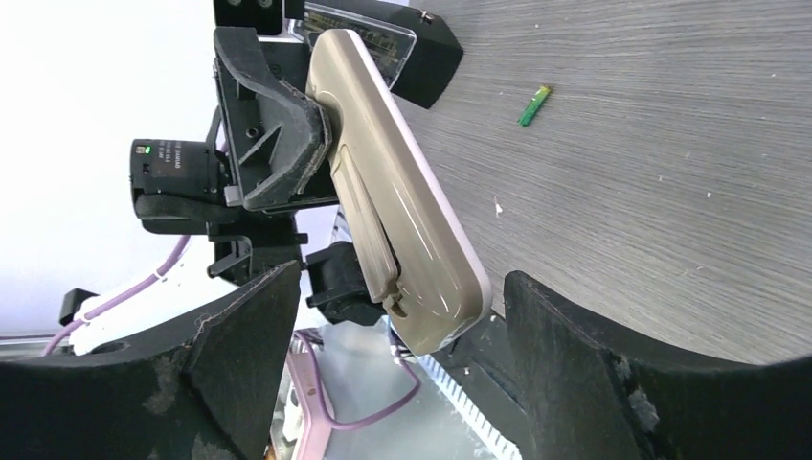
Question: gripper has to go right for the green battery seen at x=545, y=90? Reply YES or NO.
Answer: YES

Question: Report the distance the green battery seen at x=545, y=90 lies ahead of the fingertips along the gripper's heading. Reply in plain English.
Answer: 27.0 cm along the approach axis.

